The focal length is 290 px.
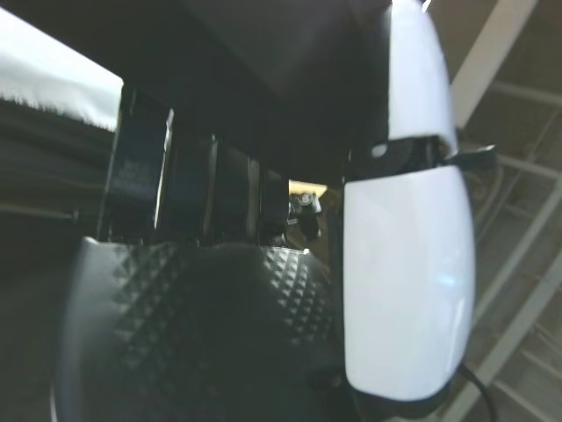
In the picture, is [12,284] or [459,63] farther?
[459,63]

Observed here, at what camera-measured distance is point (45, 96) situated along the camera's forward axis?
32.7 cm

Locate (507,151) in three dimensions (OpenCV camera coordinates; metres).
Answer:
(1.485, -0.550, 1.960)

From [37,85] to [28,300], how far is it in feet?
1.088

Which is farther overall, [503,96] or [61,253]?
[503,96]

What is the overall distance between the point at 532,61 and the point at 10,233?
9.187 feet

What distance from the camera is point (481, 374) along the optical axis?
1.969 m

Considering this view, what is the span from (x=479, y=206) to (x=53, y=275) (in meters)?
2.384

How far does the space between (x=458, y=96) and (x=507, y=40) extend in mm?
465

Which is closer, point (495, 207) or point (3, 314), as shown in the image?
point (3, 314)

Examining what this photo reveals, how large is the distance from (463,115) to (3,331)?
2.286m

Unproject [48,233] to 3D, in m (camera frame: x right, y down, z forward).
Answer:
(-0.436, 0.002, 0.515)

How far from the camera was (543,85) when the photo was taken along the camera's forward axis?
1.862 meters

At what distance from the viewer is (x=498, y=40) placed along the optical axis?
1809 millimetres

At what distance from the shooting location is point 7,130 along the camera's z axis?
51.3 centimetres

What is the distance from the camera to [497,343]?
1.968 meters

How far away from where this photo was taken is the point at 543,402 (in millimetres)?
1802

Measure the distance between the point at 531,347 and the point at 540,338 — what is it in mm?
85

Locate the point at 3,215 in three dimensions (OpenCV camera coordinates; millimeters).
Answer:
(-480, -27, 472)

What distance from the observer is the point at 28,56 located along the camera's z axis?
0.970ft

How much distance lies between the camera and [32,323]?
17.26 inches
